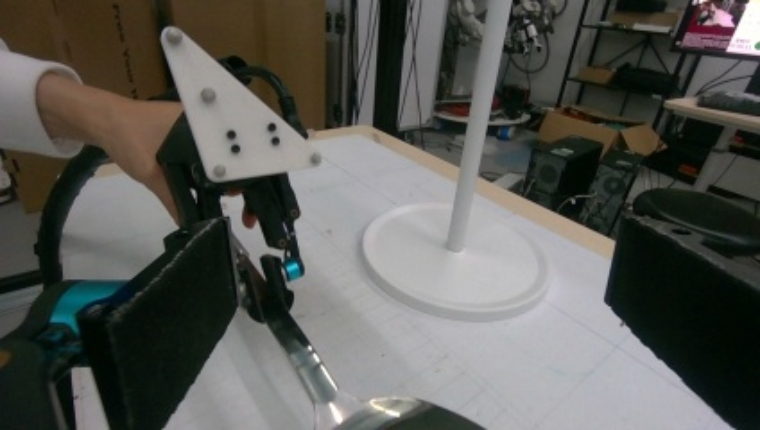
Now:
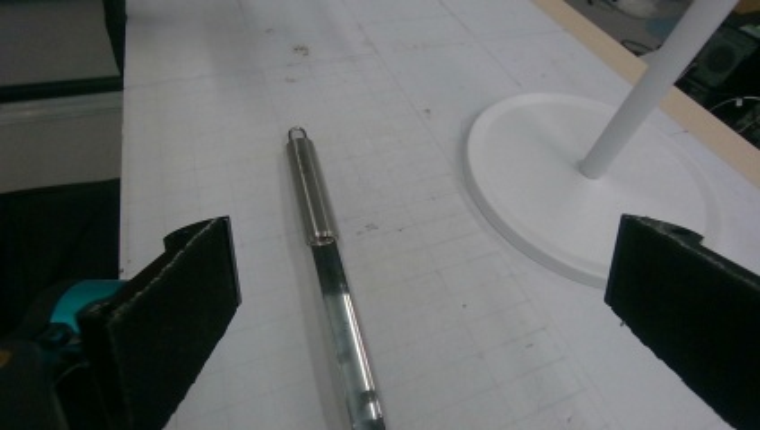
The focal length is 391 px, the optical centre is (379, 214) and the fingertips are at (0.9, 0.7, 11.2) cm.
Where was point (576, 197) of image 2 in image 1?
[448, 266]
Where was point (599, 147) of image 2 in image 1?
[454, 230]
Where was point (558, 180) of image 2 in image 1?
[433, 256]
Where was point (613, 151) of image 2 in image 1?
[462, 228]
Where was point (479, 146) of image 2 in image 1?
[371, 244]
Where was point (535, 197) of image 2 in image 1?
[419, 271]
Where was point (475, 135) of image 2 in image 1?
[367, 238]
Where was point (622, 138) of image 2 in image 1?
[464, 218]
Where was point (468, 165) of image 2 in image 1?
[366, 259]
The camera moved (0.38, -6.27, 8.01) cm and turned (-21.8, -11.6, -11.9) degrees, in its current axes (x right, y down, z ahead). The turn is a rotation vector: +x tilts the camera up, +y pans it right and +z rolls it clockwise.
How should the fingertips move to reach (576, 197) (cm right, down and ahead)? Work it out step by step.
Match in image 1: (448, 266)
Lens distortion: small
Corrected for the turn = (448, 266) rotated by (21.8, 11.6, 11.9) degrees = (539, 137)
Parallax in y = 137 − 197 = -60 px
Pixels from centre = 137 − 214 = -77 px
Depth = (focal length × move down − pixels from centre × move ahead) ÷ parallax = (391 × (-6.27) − (-77) × 8.01) ÷ (-60) = (-2451.57 − (-616.77)) ÷ (-60) = -1834.8 ÷ (-60) = 30.6 cm
Right of the camera = (x − centre x) × depth ÷ focal length = (576 − 379) × 30.6 ÷ 391 = 15.4 cm
Down from the camera = (y − centre y) × depth ÷ focal length = (197 − 214) × 30.6 ÷ 391 = -1.3 cm
Offset = (right, down, depth) − fingertips = (15.4, -1.3, 30.6) − (0.9, 0.7, 11.2) = (14.5, -2.0, 19.4) cm
Between the fingers? no
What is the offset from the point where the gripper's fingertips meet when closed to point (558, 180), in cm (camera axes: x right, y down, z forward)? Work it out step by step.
Match in image 1: (433, 256)
Lens distortion: small
Corrected for the turn = (433, 256) rotated by (21.8, 11.6, 11.9) degrees = (526, 123)
Parallax in y = 123 − 180 = -57 px
Pixels from centre = 123 − 214 = -91 px
Depth = (focal length × move down − pixels from centre × move ahead) ÷ parallax = (391 × (-6.27) − (-91) × 8.01) ÷ (-57) = (-2451.57 − (-728.91)) ÷ (-57) = -1722.66 ÷ (-57) = 30.2 cm
Right of the camera = (x − centre x) × depth ÷ focal length = (558 − 379) × 30.2 ÷ 391 = 13.8 cm
Down from the camera = (y − centre y) × depth ÷ focal length = (180 − 214) × 30.2 ÷ 391 = -2.6 cm
Offset = (right, down, depth) − fingertips = (13.8, -2.6, 30.2) − (0.9, 0.7, 11.2) = (12.9, -3.3, 19.0) cm
Between the fingers? no
